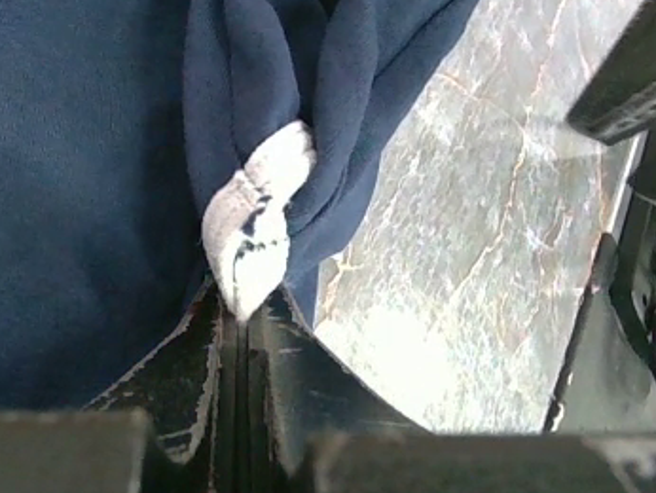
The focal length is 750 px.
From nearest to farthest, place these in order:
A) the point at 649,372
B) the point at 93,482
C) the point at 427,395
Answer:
the point at 93,482
the point at 427,395
the point at 649,372

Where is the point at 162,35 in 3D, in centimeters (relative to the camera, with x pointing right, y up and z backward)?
(-3.1, 3.9, -13.3)

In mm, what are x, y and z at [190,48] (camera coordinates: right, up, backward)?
(-23, 33, -121)

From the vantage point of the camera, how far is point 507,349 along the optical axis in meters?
0.25

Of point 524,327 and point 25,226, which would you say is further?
point 524,327

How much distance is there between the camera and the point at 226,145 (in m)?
0.12

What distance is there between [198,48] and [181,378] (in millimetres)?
58

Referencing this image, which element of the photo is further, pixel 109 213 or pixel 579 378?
pixel 579 378

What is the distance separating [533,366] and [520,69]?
10.9cm

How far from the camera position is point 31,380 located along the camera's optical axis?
0.365ft

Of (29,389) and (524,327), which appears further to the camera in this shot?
(524,327)

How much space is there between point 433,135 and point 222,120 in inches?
4.72

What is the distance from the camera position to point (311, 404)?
8.3 centimetres

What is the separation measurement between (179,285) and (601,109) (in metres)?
0.08

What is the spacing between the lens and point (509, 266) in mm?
260

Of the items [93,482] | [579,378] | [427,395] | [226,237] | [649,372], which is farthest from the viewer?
[649,372]

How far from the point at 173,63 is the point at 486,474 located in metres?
0.12

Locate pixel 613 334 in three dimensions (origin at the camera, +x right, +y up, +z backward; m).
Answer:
(0.119, -0.036, -0.329)

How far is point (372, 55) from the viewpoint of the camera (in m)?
0.13

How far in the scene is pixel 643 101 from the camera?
0.13m

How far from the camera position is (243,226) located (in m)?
0.11

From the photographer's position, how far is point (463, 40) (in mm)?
248
